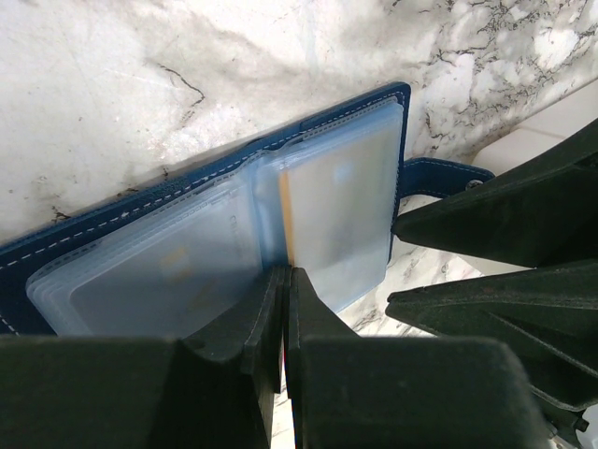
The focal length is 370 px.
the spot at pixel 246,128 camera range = 0.114 metres
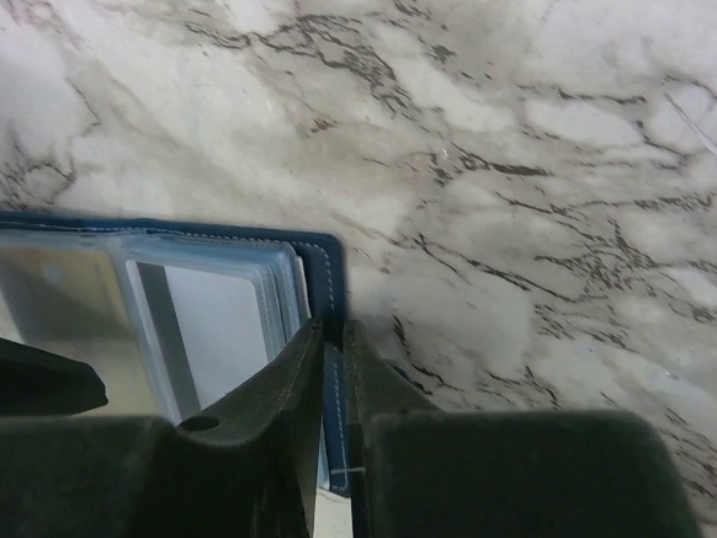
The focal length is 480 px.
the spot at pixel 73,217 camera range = 0.184 metres
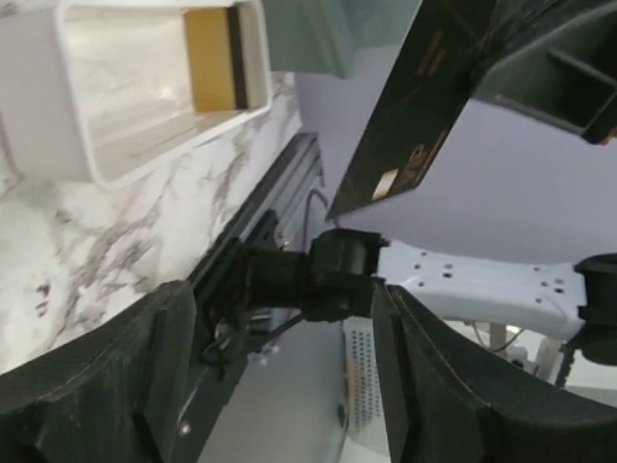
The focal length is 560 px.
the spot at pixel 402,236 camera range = 0.898 metres
